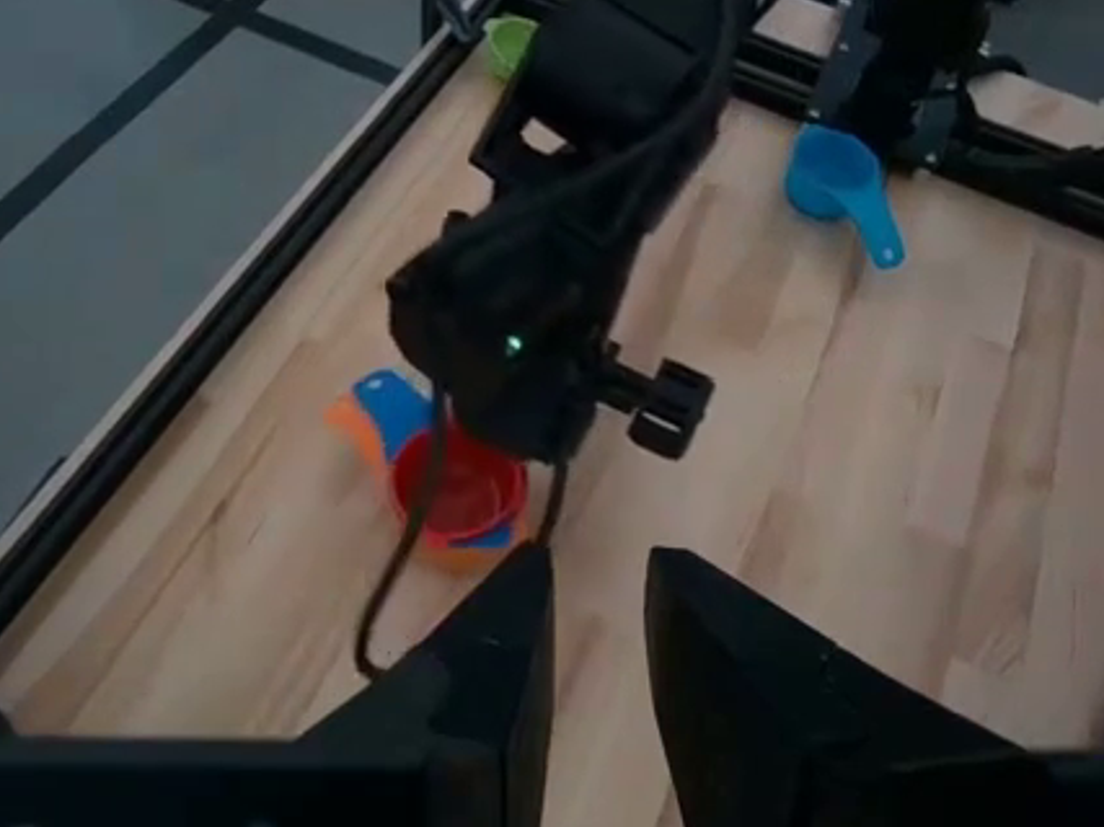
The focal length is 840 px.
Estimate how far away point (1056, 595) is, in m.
0.563
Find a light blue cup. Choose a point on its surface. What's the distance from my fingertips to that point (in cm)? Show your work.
Where the fingertips would meet: pixel (613, 589), depth ≈ 11.0 cm
Light blue cup: pixel (831, 184), depth ≈ 68.1 cm
Ahead = object depth - fingertip depth = 68.1 - 11.0 = 57.1 cm
Right of the fingertips ≈ 23.1 cm
Down from the fingertips ≈ -23.1 cm
Total distance = sqrt(ahead^2 + right^2 + down^2) = sqrt(57.1^2 + 23.1^2 + (-23.1)^2) = 65.8 cm
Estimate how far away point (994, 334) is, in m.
0.669
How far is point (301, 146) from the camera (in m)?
1.871
